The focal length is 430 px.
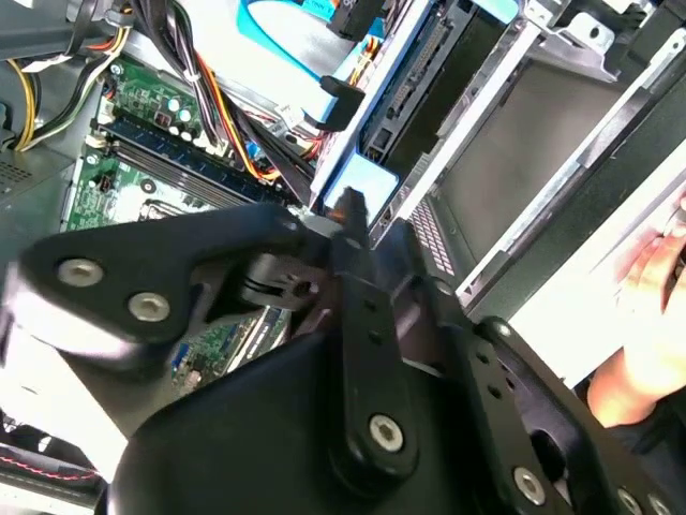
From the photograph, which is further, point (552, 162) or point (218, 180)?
point (218, 180)

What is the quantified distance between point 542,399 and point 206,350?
0.368m

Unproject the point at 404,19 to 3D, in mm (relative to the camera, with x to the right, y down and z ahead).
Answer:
(23, -87, 157)

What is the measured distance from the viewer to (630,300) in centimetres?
37.3

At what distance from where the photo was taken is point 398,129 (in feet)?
0.557

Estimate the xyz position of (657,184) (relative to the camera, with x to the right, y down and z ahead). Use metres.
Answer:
(0.258, -0.058, 0.343)

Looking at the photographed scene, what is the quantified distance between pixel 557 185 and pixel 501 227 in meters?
0.062

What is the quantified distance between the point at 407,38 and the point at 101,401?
154mm

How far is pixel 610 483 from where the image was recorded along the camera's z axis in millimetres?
79

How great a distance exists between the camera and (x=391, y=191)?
0.178m

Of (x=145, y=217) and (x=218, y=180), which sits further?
(x=145, y=217)

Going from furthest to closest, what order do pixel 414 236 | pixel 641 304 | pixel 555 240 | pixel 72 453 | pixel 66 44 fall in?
pixel 641 304, pixel 72 453, pixel 66 44, pixel 555 240, pixel 414 236

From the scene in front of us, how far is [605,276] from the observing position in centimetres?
38.7

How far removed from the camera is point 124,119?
296mm

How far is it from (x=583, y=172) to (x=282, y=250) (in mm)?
124

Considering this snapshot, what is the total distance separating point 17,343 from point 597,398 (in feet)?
2.011

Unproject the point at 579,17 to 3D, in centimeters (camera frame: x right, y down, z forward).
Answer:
(8.1, -8.1, 14.3)

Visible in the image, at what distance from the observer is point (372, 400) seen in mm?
67

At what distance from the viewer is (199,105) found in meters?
0.246

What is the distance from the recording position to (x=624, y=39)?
5.58 inches

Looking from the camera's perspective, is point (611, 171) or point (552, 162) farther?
point (552, 162)

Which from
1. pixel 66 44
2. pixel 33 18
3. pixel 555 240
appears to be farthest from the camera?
pixel 66 44

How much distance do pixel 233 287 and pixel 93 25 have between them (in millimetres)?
229
